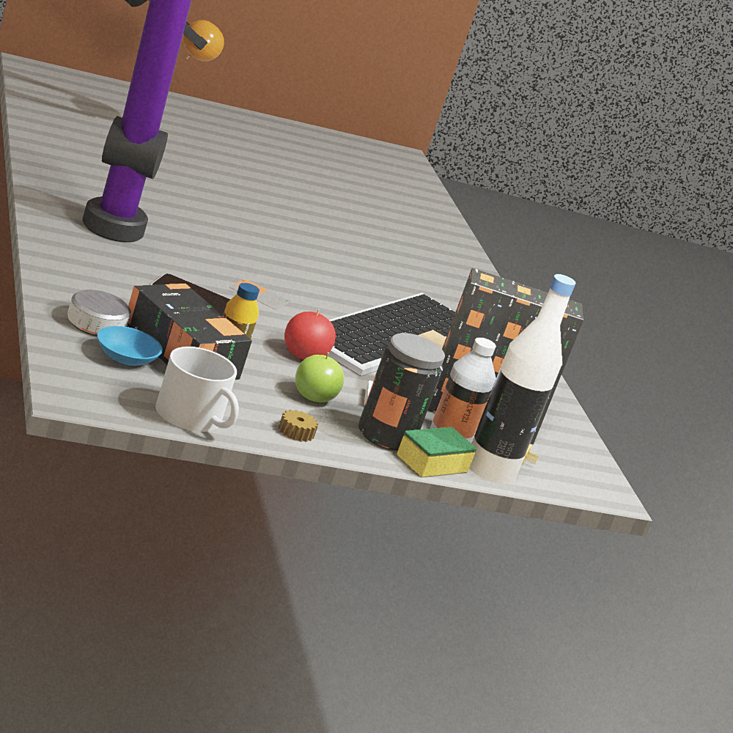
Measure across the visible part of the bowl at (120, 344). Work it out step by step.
Physical size: about 8.6 cm
Edge pixels: (98, 338), (159, 354)
Size in pixels = sqrt((159 - 98)^2 + (354 - 338)^2) = 63 px
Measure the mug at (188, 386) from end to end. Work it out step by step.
Physical size: about 10.3 cm
Edge pixels: (163, 379), (236, 401)
Size in pixels = sqrt((236 - 163)^2 + (401 - 379)^2) = 76 px
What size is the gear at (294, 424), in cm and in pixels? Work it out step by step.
Physical size: about 4.8 cm
Edge pixels: (281, 420), (315, 431)
Size in pixels = sqrt((315 - 281)^2 + (431 - 420)^2) = 36 px
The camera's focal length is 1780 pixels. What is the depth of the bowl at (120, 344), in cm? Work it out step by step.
Depth = focal length * physical size / size in pixels = 1780 * 8.6 / 63 = 243.0 cm
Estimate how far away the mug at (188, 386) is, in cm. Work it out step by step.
Depth = focal length * physical size / size in pixels = 1780 * 10.3 / 76 = 241.2 cm
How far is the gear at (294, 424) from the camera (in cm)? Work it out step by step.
Depth = focal length * physical size / size in pixels = 1780 * 4.8 / 36 = 237.3 cm
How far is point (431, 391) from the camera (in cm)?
243.4
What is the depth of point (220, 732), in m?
2.947
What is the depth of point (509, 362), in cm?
241.7
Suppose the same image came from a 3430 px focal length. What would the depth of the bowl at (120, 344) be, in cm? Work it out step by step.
Depth = focal length * physical size / size in pixels = 3430 * 8.6 / 63 = 468.2 cm
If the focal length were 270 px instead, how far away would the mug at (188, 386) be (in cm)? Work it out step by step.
Depth = focal length * physical size / size in pixels = 270 * 10.3 / 76 = 36.6 cm
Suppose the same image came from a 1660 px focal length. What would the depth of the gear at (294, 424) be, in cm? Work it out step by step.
Depth = focal length * physical size / size in pixels = 1660 * 4.8 / 36 = 221.3 cm
